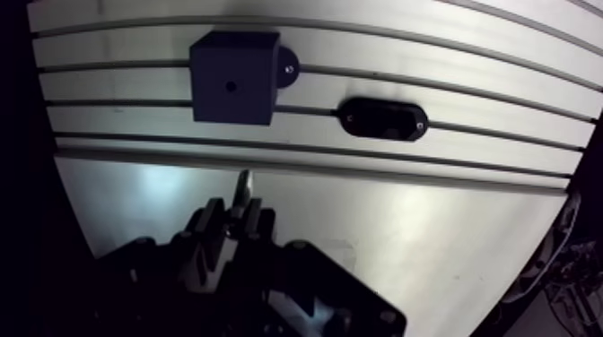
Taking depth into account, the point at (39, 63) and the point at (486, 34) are 55 cm apart.
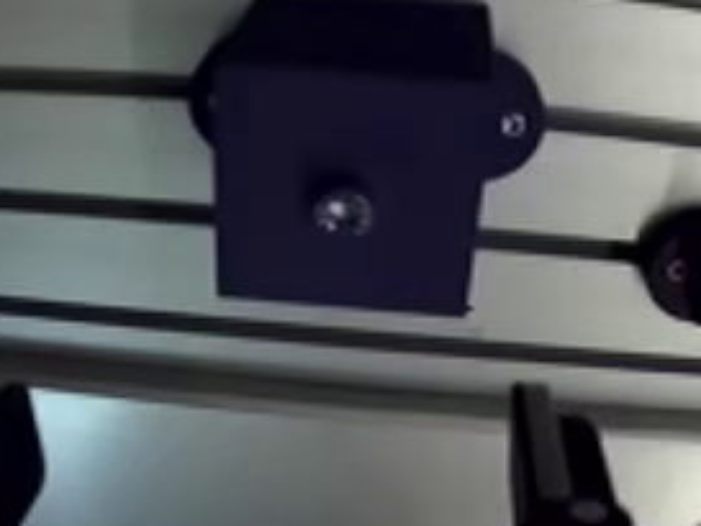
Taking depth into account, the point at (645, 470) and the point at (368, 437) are 12 cm apart.
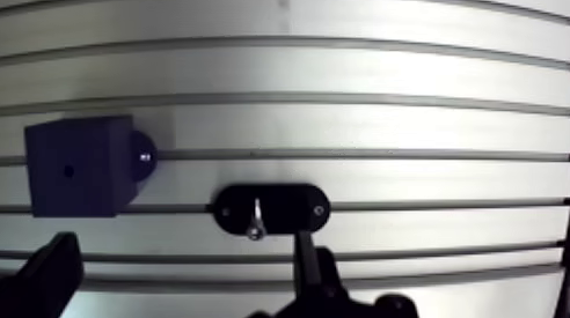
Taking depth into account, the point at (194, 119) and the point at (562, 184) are 39 cm apart.
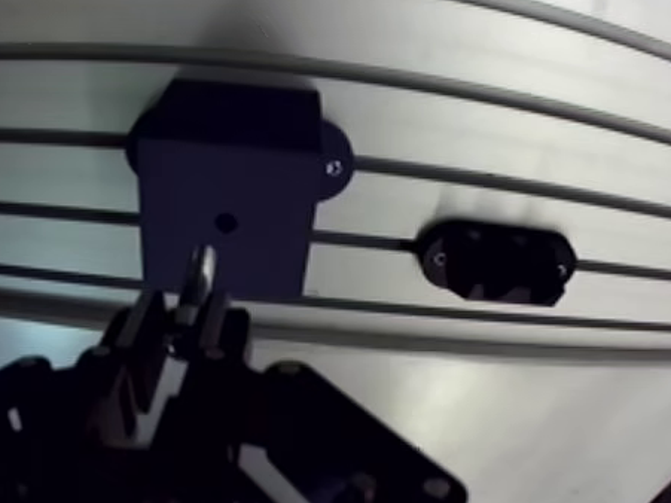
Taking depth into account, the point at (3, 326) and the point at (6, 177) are 12 cm apart.
